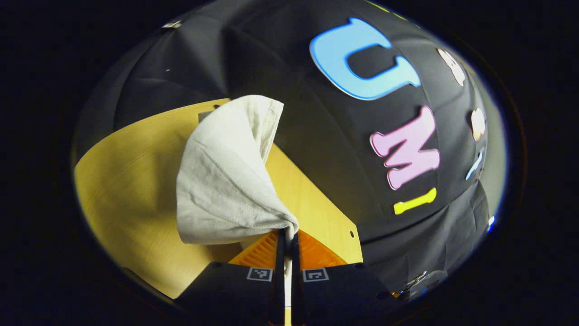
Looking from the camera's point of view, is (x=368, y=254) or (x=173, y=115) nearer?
(x=173, y=115)

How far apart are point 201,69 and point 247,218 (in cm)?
64.9

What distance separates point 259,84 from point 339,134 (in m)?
0.357

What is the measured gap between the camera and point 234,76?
0.438 m

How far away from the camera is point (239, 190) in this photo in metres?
0.122

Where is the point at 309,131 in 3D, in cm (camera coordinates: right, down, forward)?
(7.5, -14.3, 51.8)

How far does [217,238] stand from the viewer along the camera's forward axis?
10.3 cm

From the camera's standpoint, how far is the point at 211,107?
421 millimetres

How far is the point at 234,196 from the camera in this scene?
0.122 m

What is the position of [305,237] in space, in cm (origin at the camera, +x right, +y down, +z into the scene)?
(1.4, 7.3, 11.5)

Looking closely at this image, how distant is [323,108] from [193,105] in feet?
1.385

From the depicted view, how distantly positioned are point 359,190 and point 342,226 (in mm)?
265

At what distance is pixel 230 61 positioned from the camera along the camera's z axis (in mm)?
383

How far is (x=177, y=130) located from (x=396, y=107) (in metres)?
0.630

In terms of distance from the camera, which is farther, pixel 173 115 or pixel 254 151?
pixel 173 115

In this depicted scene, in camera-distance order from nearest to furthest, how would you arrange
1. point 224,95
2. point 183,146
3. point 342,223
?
1. point 183,146
2. point 224,95
3. point 342,223

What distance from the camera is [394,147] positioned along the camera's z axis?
0.439 m

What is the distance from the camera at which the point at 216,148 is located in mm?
119

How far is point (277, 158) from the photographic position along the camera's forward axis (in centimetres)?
59.4

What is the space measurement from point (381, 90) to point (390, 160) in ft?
1.039

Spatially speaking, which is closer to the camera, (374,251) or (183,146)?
(183,146)

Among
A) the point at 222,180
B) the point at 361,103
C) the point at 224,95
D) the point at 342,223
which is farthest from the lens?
the point at 342,223

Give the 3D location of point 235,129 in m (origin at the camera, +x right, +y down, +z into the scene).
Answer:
(-0.054, -0.042, 0.135)
